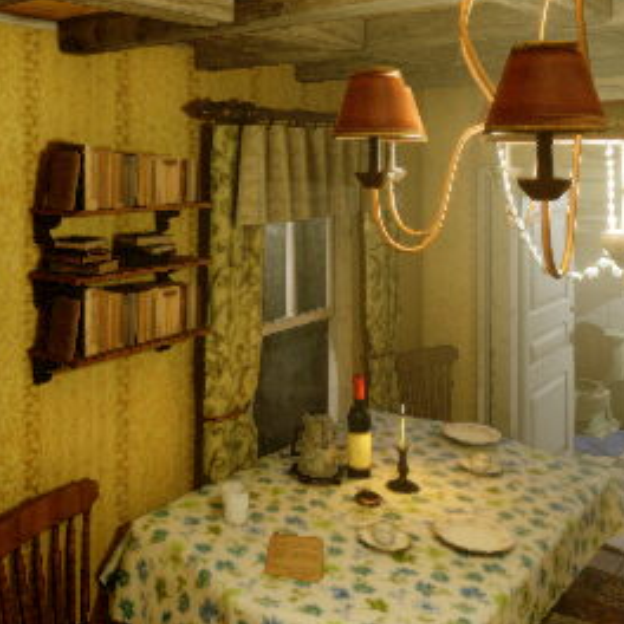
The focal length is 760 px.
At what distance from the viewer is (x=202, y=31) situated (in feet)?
7.79

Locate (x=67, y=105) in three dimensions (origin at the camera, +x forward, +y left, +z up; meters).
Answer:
(2.82, 0.98, 0.82)

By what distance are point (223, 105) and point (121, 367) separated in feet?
4.13

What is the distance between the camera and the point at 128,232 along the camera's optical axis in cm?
322

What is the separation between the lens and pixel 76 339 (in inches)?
111

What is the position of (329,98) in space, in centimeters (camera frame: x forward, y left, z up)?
(446, -9, 128)

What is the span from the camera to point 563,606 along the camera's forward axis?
421 centimetres

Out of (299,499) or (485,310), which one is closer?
(299,499)

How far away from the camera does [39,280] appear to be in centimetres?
280

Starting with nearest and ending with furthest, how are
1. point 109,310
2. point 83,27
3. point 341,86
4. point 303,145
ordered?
point 83,27
point 109,310
point 303,145
point 341,86

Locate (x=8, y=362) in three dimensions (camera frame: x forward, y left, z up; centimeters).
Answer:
(278, 115, -20)

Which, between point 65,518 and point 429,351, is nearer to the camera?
point 65,518

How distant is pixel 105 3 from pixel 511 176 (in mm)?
1137

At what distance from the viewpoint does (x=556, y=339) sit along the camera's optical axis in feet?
20.3

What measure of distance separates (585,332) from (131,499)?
17.2ft

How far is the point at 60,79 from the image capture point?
9.08 feet

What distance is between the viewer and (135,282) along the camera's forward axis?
10.8 feet

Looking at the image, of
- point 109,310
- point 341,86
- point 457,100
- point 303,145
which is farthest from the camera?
point 457,100

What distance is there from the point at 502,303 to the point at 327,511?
2.45 m

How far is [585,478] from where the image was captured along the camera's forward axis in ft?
13.5

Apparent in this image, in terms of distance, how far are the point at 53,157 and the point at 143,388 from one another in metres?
1.19

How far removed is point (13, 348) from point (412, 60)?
2.13 meters

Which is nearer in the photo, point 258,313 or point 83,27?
point 83,27
